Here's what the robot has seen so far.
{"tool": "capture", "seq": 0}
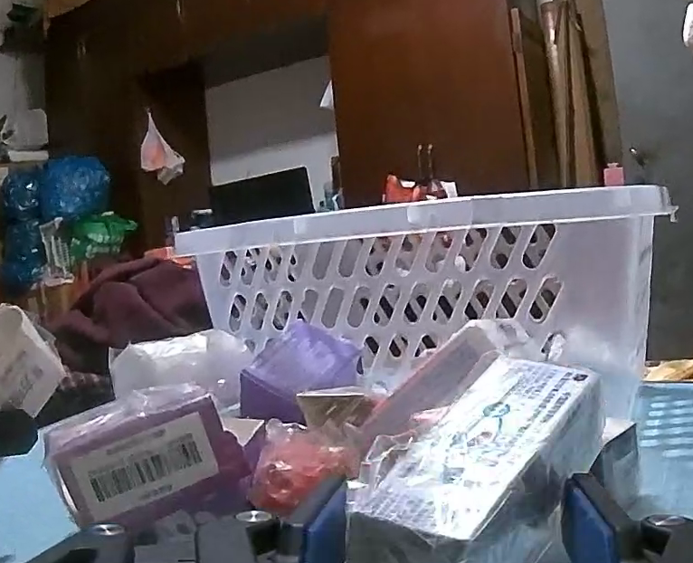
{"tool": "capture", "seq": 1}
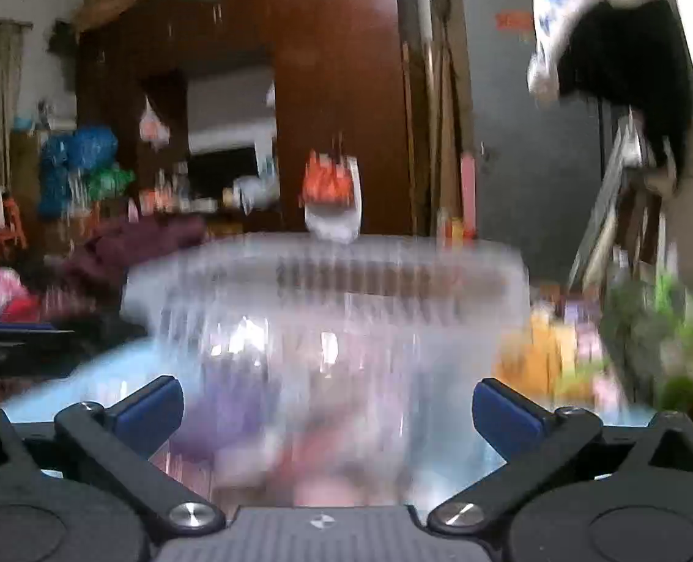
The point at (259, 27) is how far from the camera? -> It's about 2.45 m away.
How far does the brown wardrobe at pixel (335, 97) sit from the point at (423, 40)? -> They're about 0.74 m apart.
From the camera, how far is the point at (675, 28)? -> Its depth is about 0.86 m.
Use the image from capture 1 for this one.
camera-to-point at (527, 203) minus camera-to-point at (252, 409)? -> 2.21 m behind.
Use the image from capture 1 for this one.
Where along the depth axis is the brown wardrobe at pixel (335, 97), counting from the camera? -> Roughly 2.41 m.
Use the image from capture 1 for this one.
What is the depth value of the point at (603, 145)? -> 2.27 m from the camera.
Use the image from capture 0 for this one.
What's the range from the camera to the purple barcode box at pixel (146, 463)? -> I'd say 0.20 m.
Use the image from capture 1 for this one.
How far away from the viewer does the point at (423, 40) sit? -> I'd estimate 2.56 m.
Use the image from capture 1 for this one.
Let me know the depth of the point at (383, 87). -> It's 2.30 m away.
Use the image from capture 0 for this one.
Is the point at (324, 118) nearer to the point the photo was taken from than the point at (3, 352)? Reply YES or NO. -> NO.
